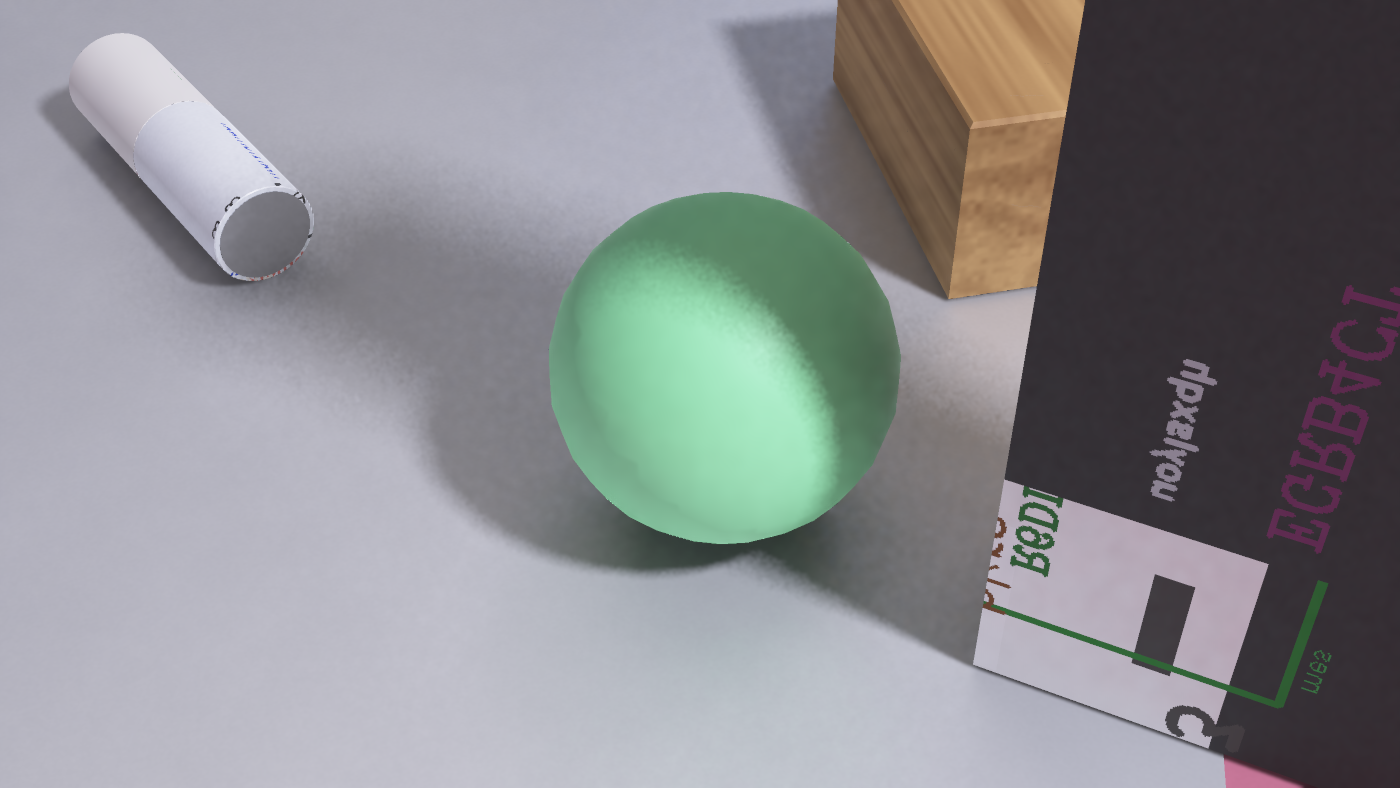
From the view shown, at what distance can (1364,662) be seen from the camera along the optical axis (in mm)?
241

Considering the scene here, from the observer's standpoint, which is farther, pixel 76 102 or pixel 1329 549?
pixel 76 102

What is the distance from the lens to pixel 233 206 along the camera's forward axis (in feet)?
1.092

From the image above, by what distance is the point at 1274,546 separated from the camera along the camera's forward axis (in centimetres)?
23.5

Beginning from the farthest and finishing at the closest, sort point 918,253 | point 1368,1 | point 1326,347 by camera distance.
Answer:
point 918,253 → point 1326,347 → point 1368,1

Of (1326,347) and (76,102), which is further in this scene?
(76,102)

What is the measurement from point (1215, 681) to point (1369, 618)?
0.027 meters

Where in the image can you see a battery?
[191, 157]

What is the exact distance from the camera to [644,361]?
261 mm

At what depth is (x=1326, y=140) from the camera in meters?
0.195

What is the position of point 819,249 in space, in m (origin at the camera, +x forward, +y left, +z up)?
(0.269, -0.018, 0.022)

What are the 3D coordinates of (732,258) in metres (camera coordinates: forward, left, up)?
(0.263, -0.005, 0.020)

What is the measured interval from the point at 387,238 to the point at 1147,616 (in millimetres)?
176

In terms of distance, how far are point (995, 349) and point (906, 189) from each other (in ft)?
0.144

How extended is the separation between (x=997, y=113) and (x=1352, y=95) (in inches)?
5.12

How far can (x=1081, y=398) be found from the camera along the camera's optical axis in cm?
23.3

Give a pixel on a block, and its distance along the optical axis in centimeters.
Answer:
[964, 123], 31.8 centimeters

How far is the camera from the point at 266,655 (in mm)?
279

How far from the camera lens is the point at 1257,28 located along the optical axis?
19.0 cm
